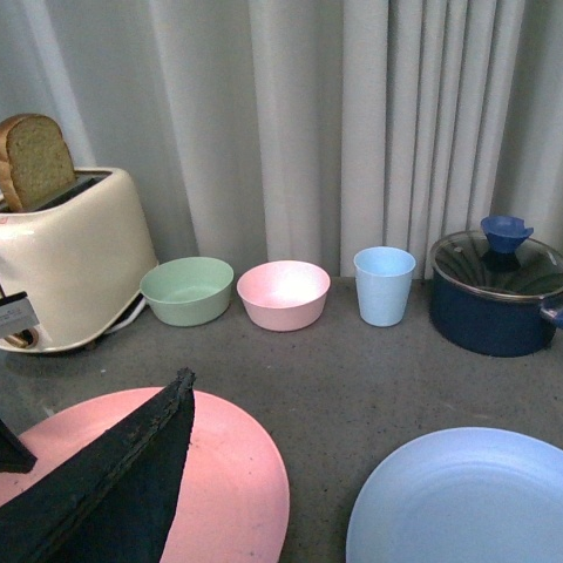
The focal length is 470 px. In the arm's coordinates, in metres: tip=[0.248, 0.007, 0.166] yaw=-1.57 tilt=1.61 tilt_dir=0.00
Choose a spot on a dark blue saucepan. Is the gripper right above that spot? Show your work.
Dark blue saucepan: pixel (501, 286)
Going straight down, the gripper lands: below the picture
Offset right in the picture ≈ 0.156 m
Offset up in the picture ≈ 0.372 m
Picture right, in the arm's axes = (cos(yaw), sin(yaw)) = (cos(-1.57), sin(-1.57)) = (0.001, -1.000)
Picture up, in the arm's axes = (-sin(yaw), cos(yaw)) = (1.000, 0.001)
Move = offset right × picture right + offset up × picture up = 0.156 × (0.001, -1.000) + 0.372 × (1.000, 0.001) = (0.372, -0.156) m
Target = tip + move = (0.248, 0.007) + (0.372, -0.156) = (0.620, -0.149) m
Distance to move = √(0.372² + (-0.156)²) = 0.403 m
Lined up (within 0.02 m)? 0.403 ≥ 0.02, so no
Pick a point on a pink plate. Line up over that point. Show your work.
Pink plate: pixel (232, 509)
Going straight down, the gripper lands: below the picture
Offset right in the picture ≈ -0.101 m
Offset up in the picture ≈ 0.157 m
Picture right, in the arm's axes = (cos(yaw), sin(yaw)) = (cos(-1.57), sin(-1.57)) = (0.001, -1.000)
Picture up, in the arm's axes = (-sin(yaw), cos(yaw)) = (1.000, 0.001)
Move = offset right × picture right + offset up × picture up = -0.101 × (0.001, -1.000) + 0.157 × (1.000, 0.001) = (0.157, 0.101) m
Target = tip + move = (0.248, 0.007) + (0.157, 0.101) = (0.405, 0.108) m
Distance to move = √(0.157² + 0.101²) = 0.187 m
Already lined up (within 0.02 m)? 0.187 ≥ 0.02, so no
